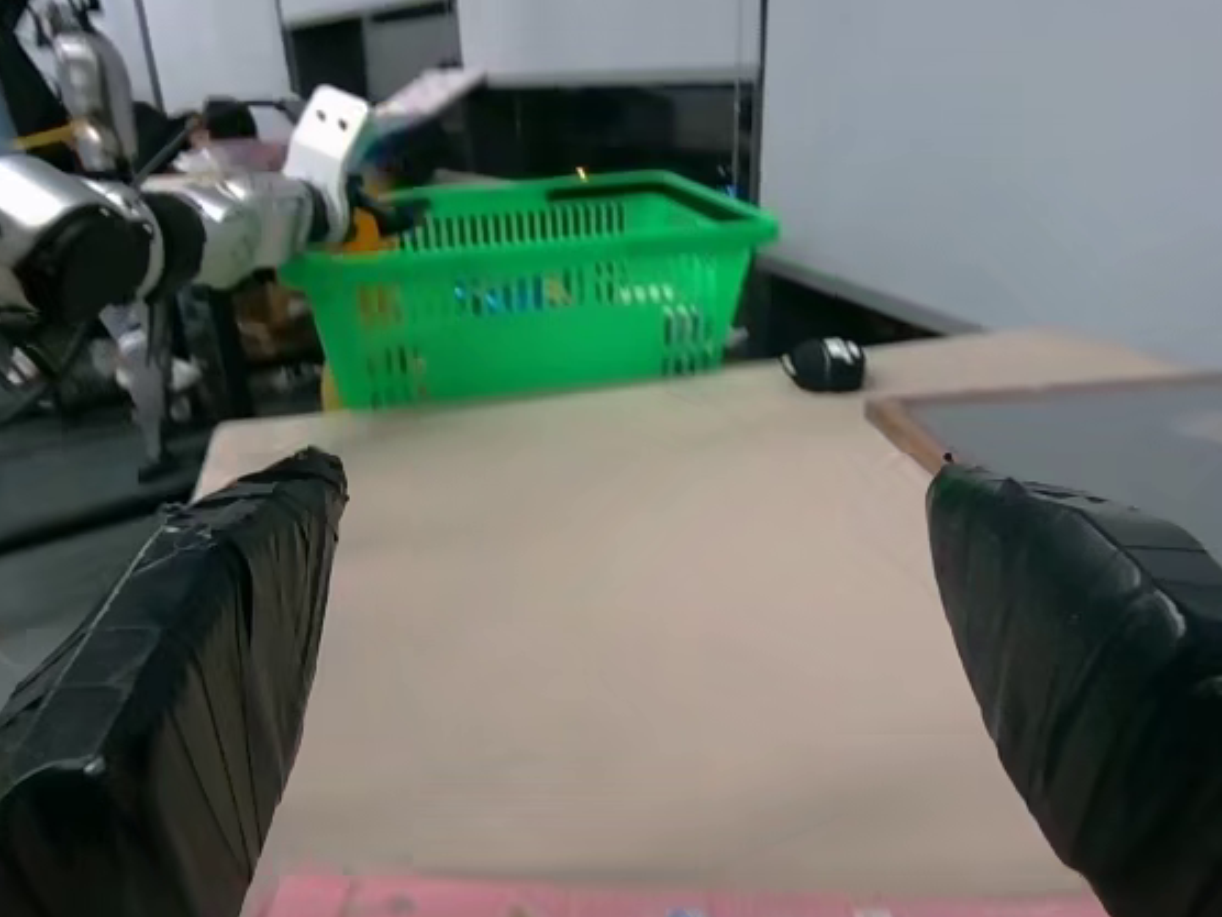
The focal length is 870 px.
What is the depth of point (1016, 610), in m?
0.080
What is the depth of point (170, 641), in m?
0.063
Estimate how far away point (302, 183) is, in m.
0.608
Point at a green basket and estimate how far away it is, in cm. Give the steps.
Pixel: (550, 284)
Edges: (314, 307), (749, 263)
Apparent size = √((749 − 314)² + (307 − 263)²) = 437 px
Physical size ≈ 34.8 cm
Depth = focal length × physical size / apparent size = 870 × 34.8 / 437 = 69.3 cm
